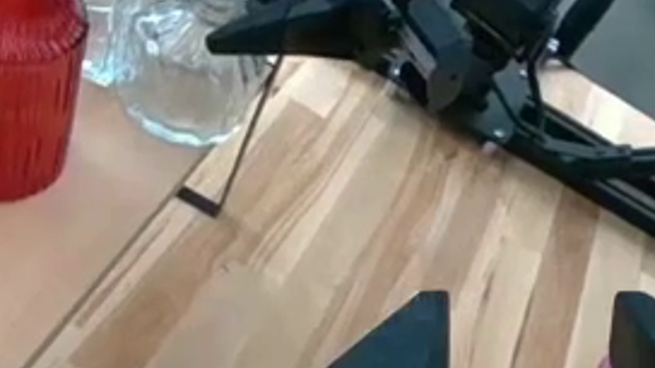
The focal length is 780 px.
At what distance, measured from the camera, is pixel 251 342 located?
0.526 m

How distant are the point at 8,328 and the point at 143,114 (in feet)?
0.433

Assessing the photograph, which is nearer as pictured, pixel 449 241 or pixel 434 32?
pixel 434 32

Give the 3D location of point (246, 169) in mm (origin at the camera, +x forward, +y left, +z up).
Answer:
(616, 58, 11)

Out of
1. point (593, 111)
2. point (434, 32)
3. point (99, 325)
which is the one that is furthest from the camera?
point (593, 111)

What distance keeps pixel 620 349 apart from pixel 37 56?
0.274m

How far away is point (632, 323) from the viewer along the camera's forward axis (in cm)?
9.0

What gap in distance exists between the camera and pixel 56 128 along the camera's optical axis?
0.354m

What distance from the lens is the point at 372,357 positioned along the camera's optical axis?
83 mm

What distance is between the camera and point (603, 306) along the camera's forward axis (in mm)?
646

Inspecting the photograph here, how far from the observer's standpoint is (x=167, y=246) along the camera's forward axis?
0.551 meters

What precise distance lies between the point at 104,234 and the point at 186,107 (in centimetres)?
8.9

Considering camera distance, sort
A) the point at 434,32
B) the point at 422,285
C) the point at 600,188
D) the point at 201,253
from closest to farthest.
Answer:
the point at 434,32 → the point at 201,253 → the point at 422,285 → the point at 600,188

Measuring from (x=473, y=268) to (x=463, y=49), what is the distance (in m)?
0.300

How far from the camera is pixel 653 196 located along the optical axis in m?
0.740

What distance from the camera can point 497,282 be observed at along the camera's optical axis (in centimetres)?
62.3

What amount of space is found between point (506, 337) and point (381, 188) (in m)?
0.159

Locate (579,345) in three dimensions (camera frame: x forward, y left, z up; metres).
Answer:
(0.610, -0.205, -0.132)

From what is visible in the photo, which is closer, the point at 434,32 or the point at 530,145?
the point at 434,32

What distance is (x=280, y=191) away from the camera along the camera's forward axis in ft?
2.011

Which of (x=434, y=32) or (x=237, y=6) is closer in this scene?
(x=434, y=32)

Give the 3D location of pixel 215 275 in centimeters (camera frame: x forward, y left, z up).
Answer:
(55.0, 7.3, -6.2)

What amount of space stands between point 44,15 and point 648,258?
22.85 inches
